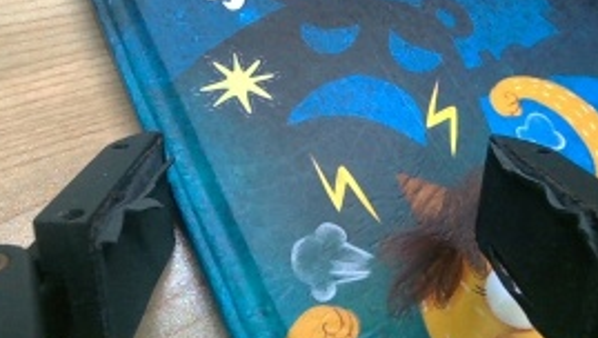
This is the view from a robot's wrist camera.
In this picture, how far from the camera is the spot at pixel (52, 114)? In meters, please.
Roughly 0.111 metres
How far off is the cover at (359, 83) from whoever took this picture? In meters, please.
Roughly 0.126 metres
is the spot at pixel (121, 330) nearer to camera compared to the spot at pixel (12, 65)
Yes
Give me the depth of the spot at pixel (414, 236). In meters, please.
Roughly 0.109 metres
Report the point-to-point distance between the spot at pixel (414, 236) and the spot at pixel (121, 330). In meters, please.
Roughly 0.065 metres
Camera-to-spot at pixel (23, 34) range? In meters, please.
Roughly 0.120 metres
